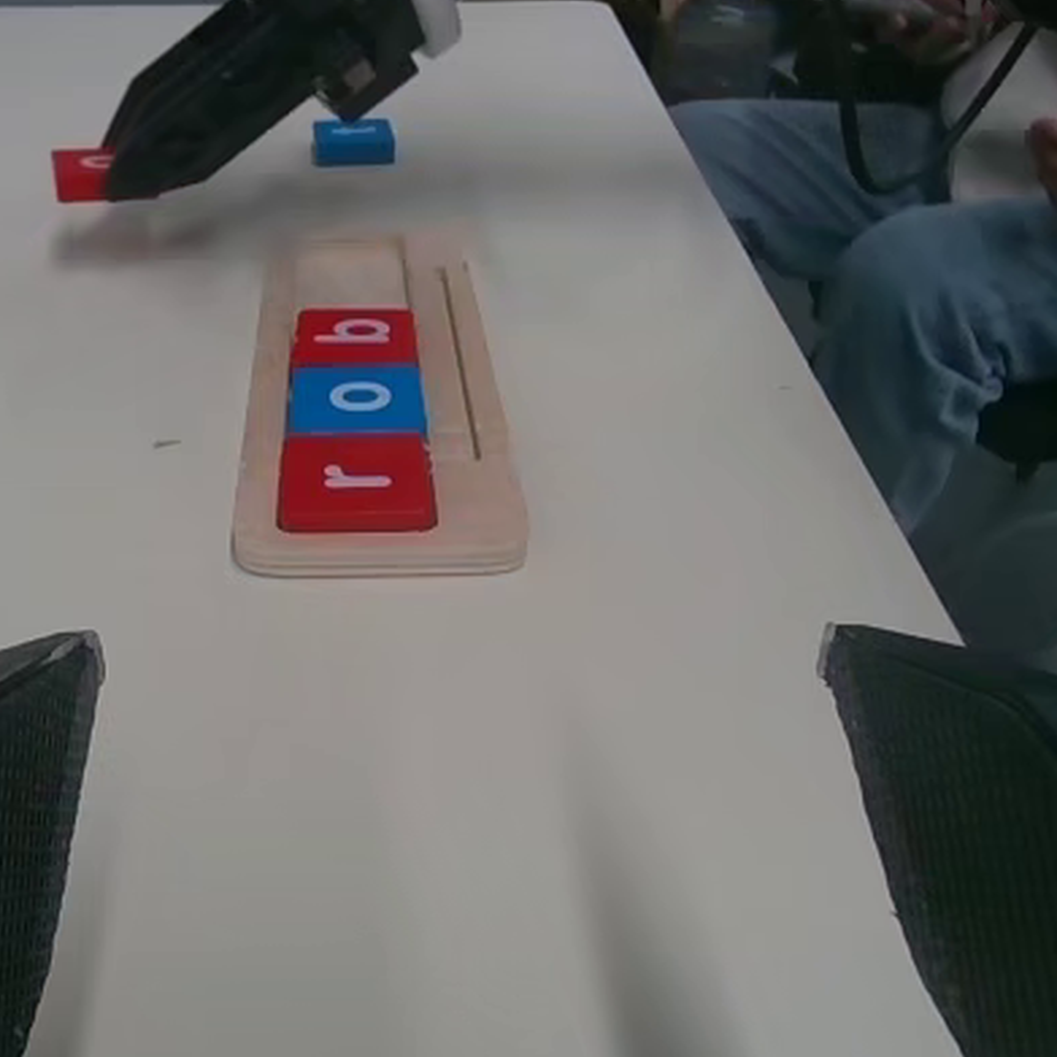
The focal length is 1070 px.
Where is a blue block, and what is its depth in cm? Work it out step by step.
Pixel: (350, 144)
Edge pixels: (312, 143), (393, 143)
Size in the image = 393 - 312 = 81 px
Real size: about 3.2 cm
Distance = focal length * real size / size in the image = 1070 * 3.2 / 81 = 42.3 cm
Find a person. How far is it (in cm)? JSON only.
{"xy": [1028, 212], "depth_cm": 87.7}
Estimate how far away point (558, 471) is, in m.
0.251
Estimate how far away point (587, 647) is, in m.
0.203
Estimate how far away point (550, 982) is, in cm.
15.0
